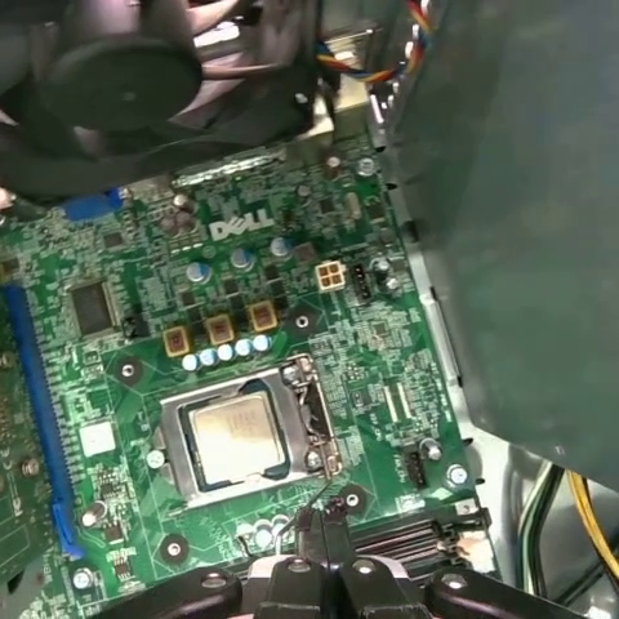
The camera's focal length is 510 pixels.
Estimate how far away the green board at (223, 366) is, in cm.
21.1
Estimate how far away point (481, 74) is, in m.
0.13
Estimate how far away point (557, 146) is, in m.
0.10
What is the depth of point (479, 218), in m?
0.15
